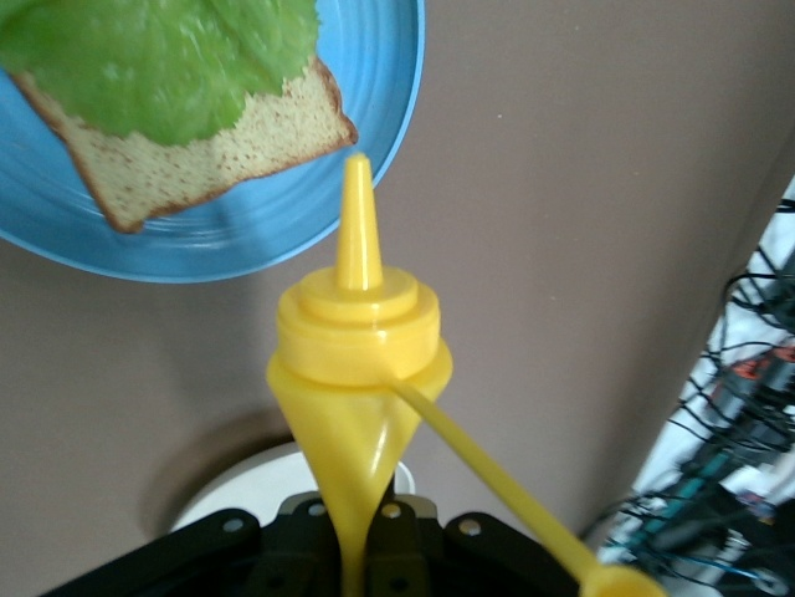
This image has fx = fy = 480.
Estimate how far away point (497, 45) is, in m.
0.248
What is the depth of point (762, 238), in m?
0.443
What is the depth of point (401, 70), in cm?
21.5
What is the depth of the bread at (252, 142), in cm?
19.6
